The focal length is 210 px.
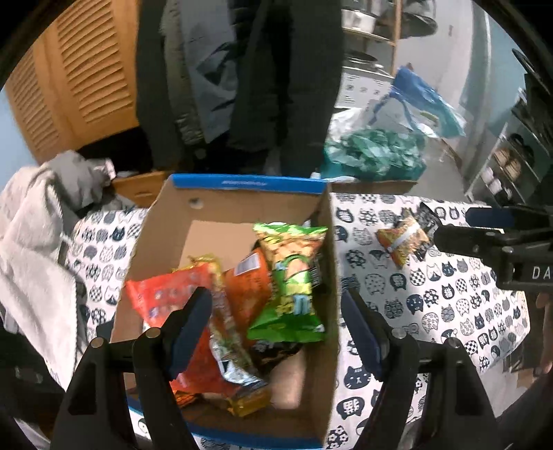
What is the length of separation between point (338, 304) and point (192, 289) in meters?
0.14

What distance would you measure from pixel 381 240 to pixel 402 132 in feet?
1.11

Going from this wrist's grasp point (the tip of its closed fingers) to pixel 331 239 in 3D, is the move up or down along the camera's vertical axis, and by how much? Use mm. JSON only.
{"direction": "up", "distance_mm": 28}

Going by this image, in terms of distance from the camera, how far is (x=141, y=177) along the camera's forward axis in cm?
68.6

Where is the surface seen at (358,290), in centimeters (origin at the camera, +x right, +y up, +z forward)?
(12.4, -8.4, 29.0)

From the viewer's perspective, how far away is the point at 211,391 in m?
0.16

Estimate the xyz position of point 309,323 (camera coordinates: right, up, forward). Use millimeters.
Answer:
(35, -90, 198)

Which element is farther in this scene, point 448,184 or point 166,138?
point 448,184

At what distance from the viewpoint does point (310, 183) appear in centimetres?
27.0

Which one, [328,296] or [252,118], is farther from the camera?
[252,118]

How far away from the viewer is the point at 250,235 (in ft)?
1.16

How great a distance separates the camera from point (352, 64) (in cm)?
55.1

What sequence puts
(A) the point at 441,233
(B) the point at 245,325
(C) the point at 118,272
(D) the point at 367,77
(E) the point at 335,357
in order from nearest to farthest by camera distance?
(A) the point at 441,233 < (E) the point at 335,357 < (B) the point at 245,325 < (C) the point at 118,272 < (D) the point at 367,77

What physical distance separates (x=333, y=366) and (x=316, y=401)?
0.256 feet

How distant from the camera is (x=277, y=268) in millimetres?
206

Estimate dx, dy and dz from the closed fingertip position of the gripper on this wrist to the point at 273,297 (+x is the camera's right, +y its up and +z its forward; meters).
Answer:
(-0.002, -0.034, 0.092)

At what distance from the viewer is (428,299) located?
295 mm

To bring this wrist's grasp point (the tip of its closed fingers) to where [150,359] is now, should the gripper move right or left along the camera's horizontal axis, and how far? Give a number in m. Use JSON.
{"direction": "left", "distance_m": 0.045}

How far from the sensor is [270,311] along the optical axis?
195 mm

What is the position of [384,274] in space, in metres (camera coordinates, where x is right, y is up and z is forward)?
(0.184, -0.068, 0.318)

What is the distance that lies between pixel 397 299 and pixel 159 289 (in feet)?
1.11

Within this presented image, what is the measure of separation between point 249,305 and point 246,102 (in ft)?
1.60

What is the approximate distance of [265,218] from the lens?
34.5 cm

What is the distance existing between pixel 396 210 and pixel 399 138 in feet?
0.74

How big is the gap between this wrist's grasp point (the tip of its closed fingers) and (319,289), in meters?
0.12

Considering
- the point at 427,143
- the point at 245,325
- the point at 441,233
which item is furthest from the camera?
the point at 427,143

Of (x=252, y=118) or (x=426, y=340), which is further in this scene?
(x=252, y=118)
